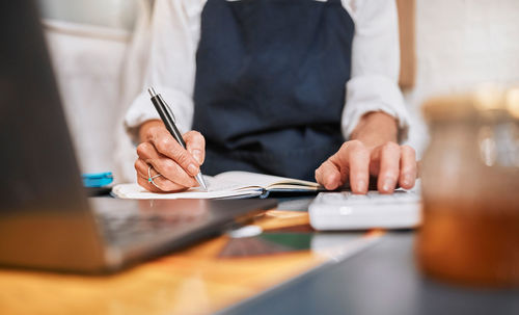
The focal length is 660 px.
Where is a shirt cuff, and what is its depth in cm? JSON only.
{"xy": [151, 113], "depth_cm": 98.3}
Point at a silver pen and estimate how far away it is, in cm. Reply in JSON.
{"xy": [171, 126], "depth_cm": 80.4}
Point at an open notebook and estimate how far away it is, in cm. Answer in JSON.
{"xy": [226, 186], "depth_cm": 75.2}
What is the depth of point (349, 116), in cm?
103.0
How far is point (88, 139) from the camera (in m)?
1.328
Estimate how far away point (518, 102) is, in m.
0.436
